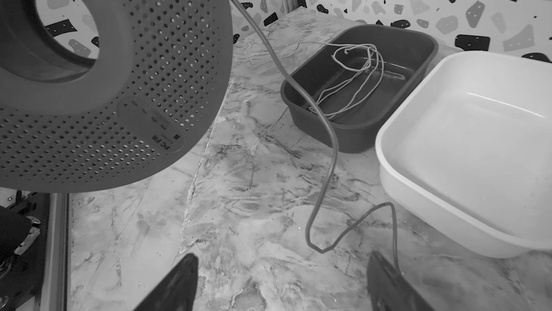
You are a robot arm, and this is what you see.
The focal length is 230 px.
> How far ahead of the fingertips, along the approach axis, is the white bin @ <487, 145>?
Approx. 19.0 cm
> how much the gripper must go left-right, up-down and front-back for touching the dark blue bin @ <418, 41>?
Right by 23.0 cm; up by 4.9 cm; forward by 33.4 cm
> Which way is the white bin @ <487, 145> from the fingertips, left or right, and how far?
Right by 26.7 cm
